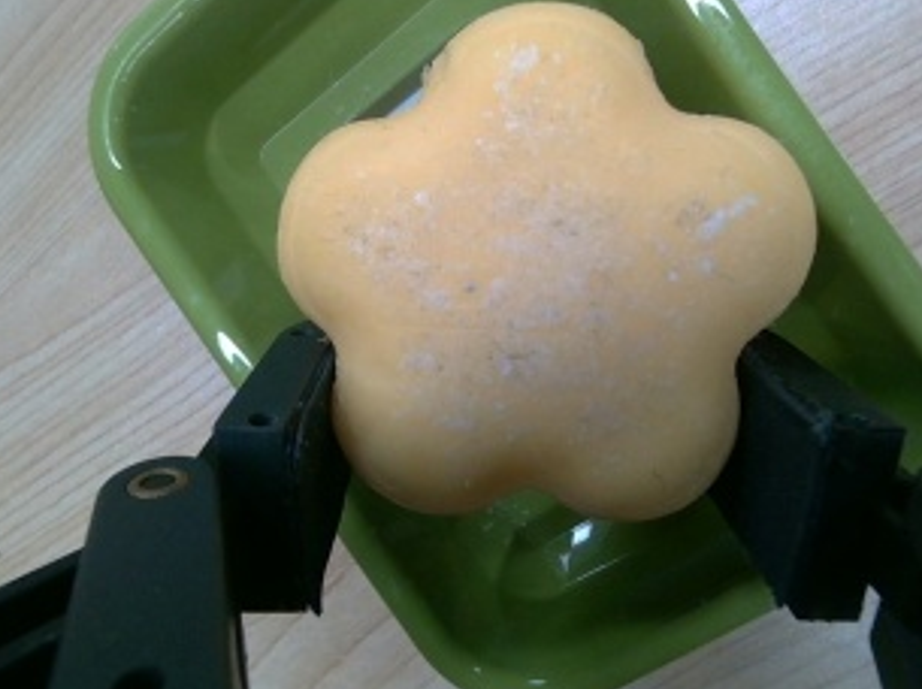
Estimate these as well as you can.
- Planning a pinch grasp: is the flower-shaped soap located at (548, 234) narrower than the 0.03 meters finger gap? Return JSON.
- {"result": false}
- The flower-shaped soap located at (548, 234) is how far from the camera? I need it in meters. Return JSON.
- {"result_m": 0.071}
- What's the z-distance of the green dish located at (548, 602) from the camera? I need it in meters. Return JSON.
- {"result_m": 0.128}
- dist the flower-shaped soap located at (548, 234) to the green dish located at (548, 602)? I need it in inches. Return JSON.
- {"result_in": 3.3}
